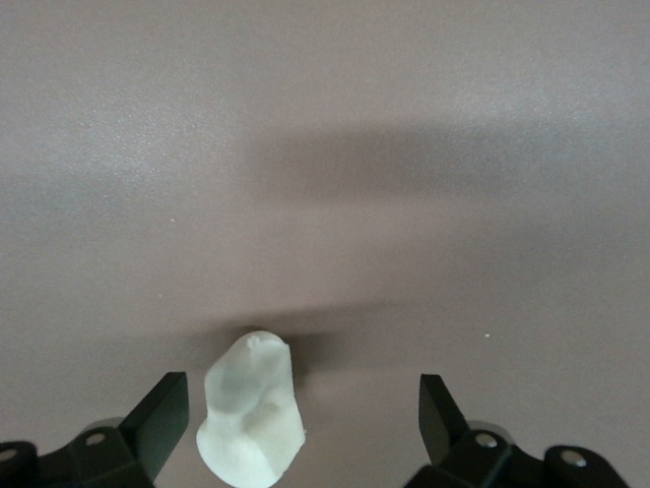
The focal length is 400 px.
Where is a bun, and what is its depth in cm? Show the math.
Position in the image: (252, 419)
Edges: (206, 409), (298, 409)
Size in pixels = 298 − 206 = 92 px
Real size ≈ 3.9 cm
Depth = focal length × real size / size in pixels = 400 × 3.9 / 92 = 17.0 cm
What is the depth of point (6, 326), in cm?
18.4
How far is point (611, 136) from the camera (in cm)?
18.4
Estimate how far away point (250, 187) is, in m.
0.18
